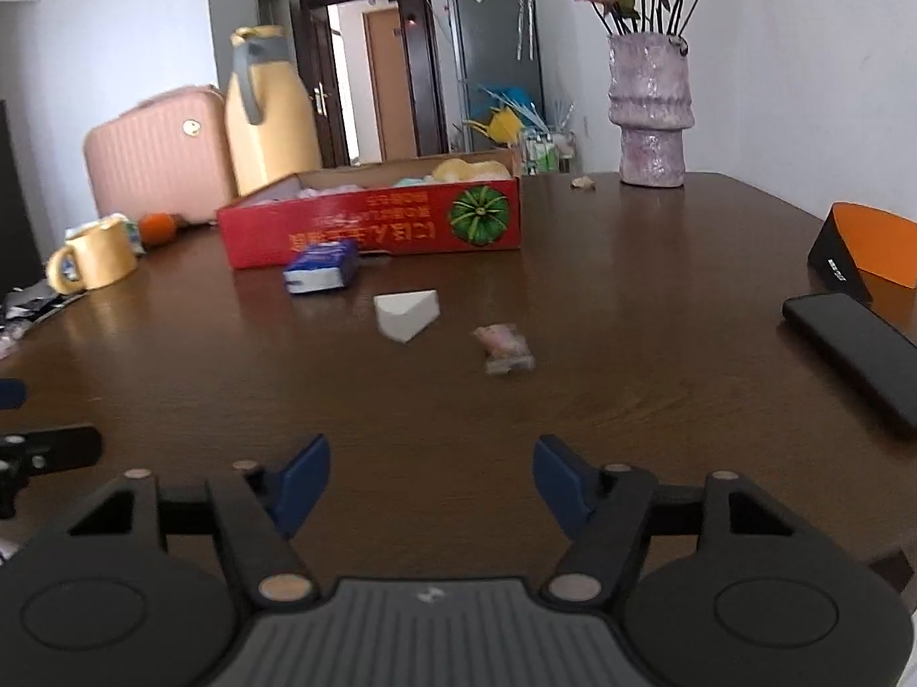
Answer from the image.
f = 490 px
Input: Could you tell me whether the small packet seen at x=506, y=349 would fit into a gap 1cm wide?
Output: No.
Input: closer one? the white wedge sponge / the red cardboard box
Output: The white wedge sponge.
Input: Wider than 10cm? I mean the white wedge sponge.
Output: No.
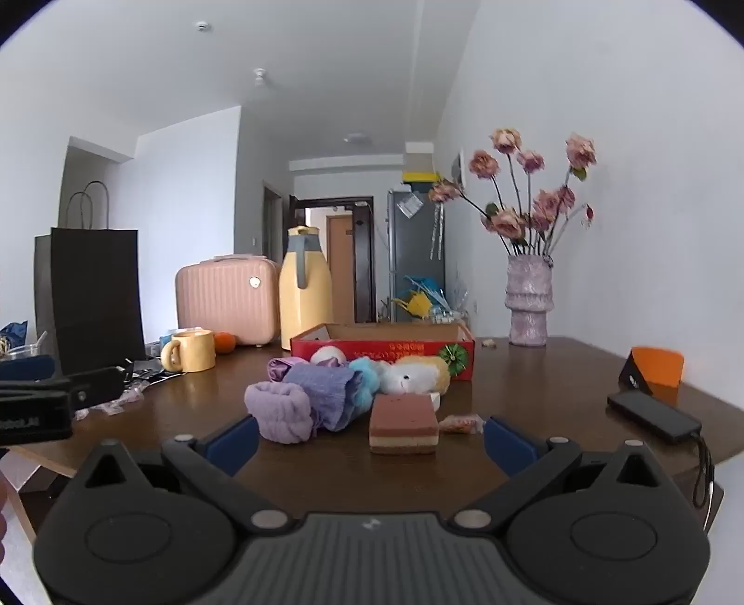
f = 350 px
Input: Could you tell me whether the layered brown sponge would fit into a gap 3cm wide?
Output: No.
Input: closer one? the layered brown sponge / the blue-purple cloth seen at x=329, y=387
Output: The layered brown sponge.
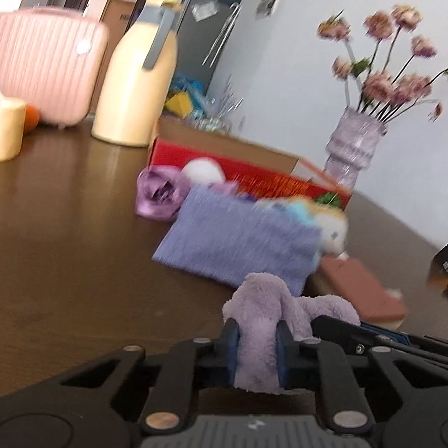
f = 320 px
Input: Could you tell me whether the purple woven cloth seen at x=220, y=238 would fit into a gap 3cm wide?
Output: No.
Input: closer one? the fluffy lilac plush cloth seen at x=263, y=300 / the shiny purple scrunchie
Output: The fluffy lilac plush cloth.
